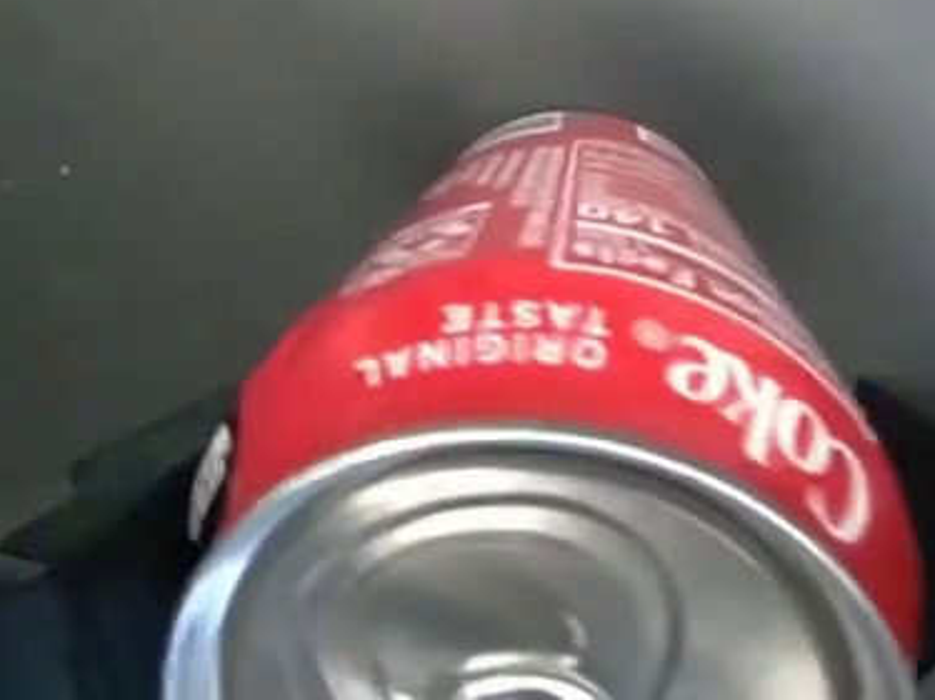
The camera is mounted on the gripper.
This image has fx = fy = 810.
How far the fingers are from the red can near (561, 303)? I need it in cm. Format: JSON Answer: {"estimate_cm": 4.3}
